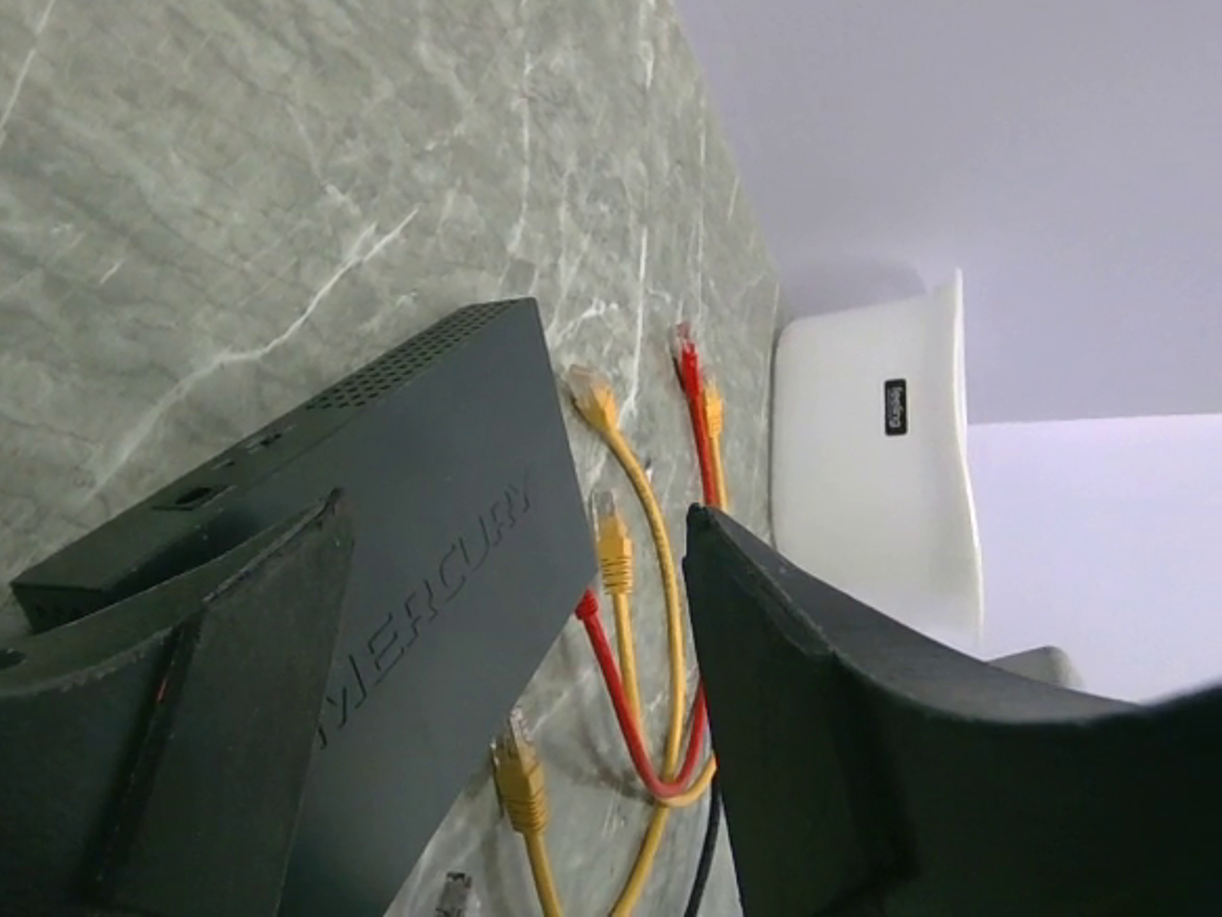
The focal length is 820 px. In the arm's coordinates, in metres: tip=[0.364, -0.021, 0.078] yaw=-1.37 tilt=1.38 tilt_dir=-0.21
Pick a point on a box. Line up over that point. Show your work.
Box: at (406, 459)
Where the gripper would land: (246, 530)
Error right in the image ≈ 0.022 m
Error up in the image ≈ 0.018 m
Image right, in the arm's axes = (cos(yaw), sin(yaw)) = (cos(-1.37), sin(-1.37)) = (0.199, -0.980)
Image up, in the arm's axes = (-sin(yaw), cos(yaw)) = (0.980, 0.199)
Move = error right · image right + error up · image up = 0.022 · (0.199, -0.980) + 0.018 · (0.980, 0.199) = (0.022, -0.018) m
Target = tip + move = (0.364, -0.021) + (0.022, -0.018) = (0.386, -0.039) m
Length of the move = √(0.022² + (-0.018)²) = 0.028 m
Lined up already (within 0.02 m)? 0.028 ≥ 0.02, so no
